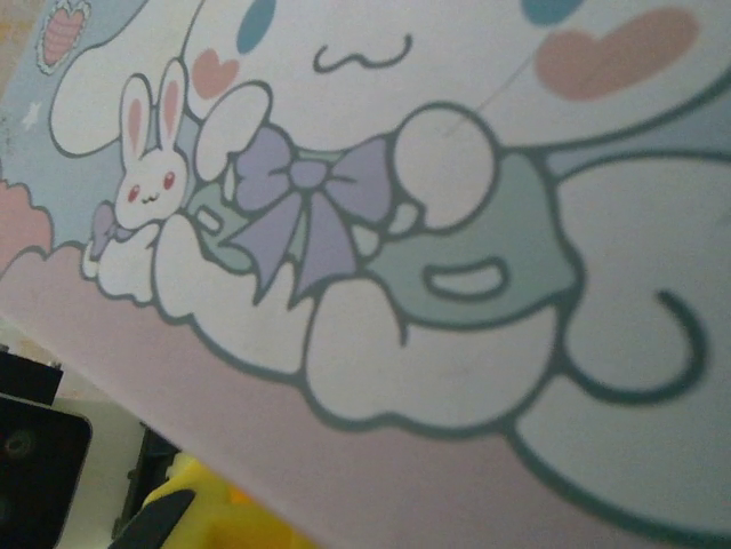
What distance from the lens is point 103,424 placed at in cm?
15.5

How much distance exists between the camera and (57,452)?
0.143 meters

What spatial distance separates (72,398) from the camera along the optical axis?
14.8cm

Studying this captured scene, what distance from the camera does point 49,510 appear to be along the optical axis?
0.138 metres

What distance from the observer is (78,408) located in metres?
0.149
